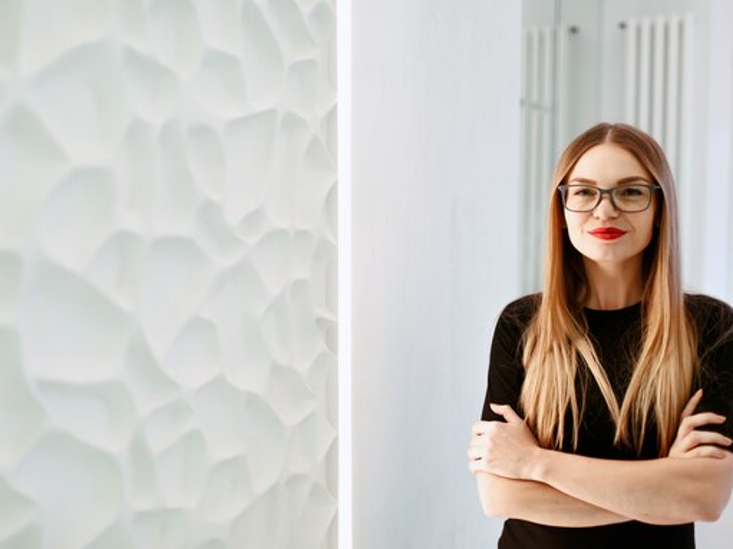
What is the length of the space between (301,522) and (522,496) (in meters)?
0.43

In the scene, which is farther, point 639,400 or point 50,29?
point 639,400

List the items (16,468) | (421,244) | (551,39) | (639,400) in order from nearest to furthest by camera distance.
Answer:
1. (16,468)
2. (639,400)
3. (421,244)
4. (551,39)

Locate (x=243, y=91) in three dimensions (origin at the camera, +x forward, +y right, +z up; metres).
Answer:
(1.34, -0.21, 0.31)

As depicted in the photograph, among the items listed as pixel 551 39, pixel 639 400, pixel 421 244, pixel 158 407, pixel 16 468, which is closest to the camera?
pixel 16 468

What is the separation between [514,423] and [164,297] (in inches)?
29.1

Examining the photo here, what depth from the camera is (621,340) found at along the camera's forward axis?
1563mm

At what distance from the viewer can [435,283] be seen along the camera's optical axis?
2.04 meters

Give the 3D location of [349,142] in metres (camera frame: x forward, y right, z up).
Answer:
(1.67, -0.04, 0.28)

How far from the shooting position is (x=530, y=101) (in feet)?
13.5

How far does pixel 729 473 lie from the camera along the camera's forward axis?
1425mm

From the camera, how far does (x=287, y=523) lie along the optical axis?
149 cm

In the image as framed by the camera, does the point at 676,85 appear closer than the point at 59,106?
No

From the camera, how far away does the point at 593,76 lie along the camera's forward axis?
4.87 meters

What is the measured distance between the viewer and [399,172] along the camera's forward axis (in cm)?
187

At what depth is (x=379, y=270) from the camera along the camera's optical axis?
179 centimetres

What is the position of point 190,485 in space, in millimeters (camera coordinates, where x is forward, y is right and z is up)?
(1261, -280, -335)

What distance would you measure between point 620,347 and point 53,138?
1105mm

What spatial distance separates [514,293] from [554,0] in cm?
243

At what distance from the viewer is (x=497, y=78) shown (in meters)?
2.38

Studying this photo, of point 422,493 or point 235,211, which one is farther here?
point 422,493

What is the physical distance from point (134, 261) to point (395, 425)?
0.91 meters

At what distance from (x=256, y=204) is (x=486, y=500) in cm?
73
